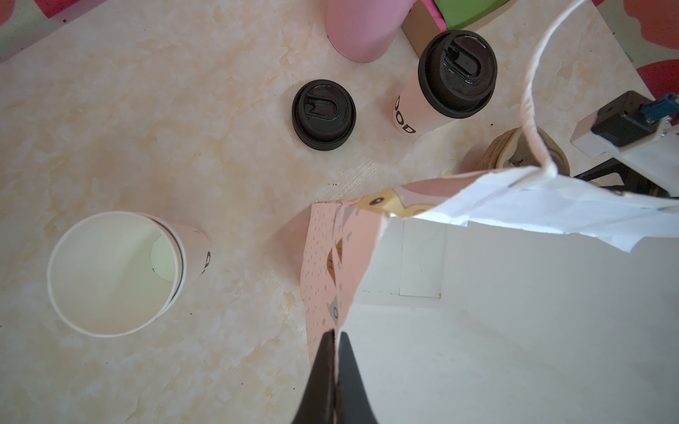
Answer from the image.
(1) Putting the white cup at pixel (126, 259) and the black lid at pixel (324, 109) in a lunchbox without changing their sideways order in the image, on which side does the white cup end up: right or left?
[A] right
[B] left
Solution: [B] left
(2) If the white cup got shoved away from the black lid, would it move to the right from the camera's view?
[A] no
[B] yes
Solution: [A] no
